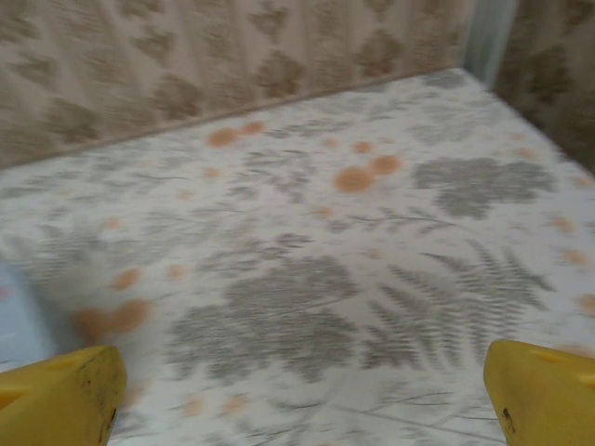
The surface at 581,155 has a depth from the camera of 39.7 cm.
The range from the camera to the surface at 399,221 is 33.2 cm.
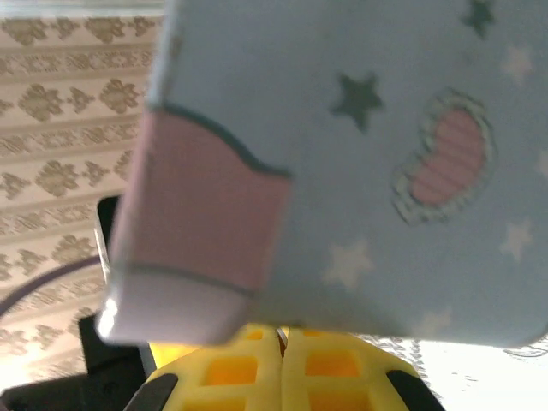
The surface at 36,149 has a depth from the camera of 61.1 cm.
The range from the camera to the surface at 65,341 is 62.0 cm.
